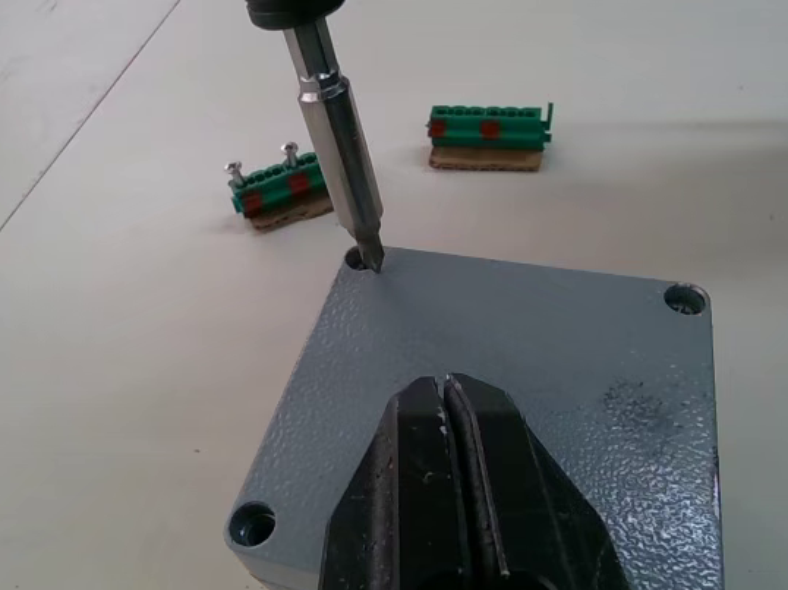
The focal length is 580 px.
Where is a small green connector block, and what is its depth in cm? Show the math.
Pixel: (478, 128)
Endpoints: (428, 127), (549, 127)
Span in the image = 549 - 428 = 121 px
Actual span ≈ 4.9 cm
Depth = focal length · actual span / span in the image = 580 · 4.9 / 121 = 23.5 cm
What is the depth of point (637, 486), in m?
0.094
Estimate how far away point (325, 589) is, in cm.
6.0
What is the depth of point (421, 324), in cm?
11.9
